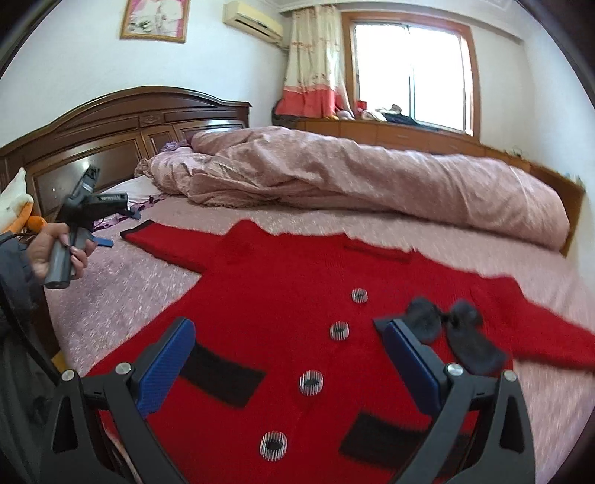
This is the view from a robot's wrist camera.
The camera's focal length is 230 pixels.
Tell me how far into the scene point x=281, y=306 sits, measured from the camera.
10.9 inches

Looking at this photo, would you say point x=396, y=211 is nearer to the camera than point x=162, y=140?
yes

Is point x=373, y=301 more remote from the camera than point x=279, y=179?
no

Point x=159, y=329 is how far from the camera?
9.4 inches

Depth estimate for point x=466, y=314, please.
8.6 inches

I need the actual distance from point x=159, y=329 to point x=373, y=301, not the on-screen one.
10.8 inches

